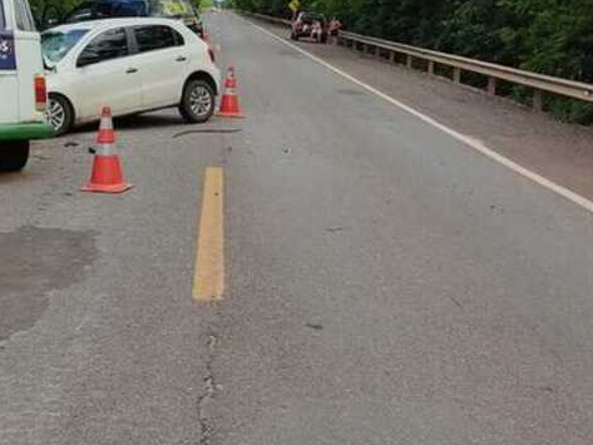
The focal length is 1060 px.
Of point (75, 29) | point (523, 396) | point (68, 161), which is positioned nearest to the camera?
point (523, 396)

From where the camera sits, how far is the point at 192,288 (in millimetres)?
6538

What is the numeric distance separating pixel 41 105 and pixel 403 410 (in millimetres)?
7313

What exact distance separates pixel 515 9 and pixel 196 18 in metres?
9.71

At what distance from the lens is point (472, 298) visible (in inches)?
259

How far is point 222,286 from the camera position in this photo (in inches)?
260

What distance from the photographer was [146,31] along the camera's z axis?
1579 cm

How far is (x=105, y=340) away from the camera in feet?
17.9

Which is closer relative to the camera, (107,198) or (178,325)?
(178,325)

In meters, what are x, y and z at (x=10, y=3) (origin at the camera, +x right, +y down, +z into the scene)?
(-2.95, -2.26, 10.56)

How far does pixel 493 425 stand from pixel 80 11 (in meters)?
25.7

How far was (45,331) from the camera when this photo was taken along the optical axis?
18.4ft

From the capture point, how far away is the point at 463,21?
3958cm

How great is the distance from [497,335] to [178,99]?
36.4 feet

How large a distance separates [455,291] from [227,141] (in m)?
7.99

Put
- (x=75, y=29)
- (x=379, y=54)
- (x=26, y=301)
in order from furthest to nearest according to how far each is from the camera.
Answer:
(x=379, y=54) > (x=75, y=29) > (x=26, y=301)

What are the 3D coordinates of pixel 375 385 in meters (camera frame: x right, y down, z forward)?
(0.35, 0.74, 4.98)

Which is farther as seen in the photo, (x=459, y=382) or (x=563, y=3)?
(x=563, y=3)

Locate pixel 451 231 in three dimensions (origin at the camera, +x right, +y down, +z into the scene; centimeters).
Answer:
(122, 6, 862)

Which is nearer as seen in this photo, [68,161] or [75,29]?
[68,161]

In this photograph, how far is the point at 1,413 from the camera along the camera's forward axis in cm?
445

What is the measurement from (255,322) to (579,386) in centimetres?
173

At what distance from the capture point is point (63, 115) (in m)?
14.9
